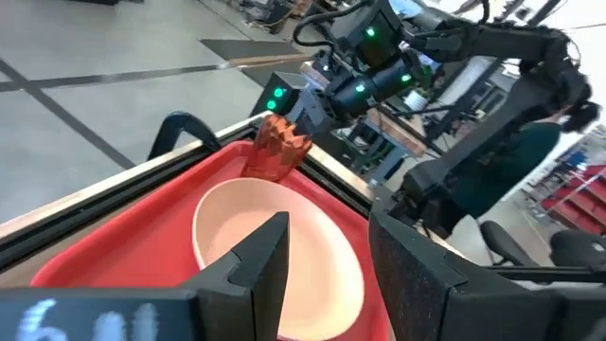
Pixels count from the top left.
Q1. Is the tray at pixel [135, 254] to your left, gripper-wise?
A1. yes

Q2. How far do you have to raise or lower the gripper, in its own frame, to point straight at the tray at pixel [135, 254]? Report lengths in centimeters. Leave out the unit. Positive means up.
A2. -13.7

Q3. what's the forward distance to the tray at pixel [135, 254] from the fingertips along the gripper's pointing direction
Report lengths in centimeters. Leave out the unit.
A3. 17.8

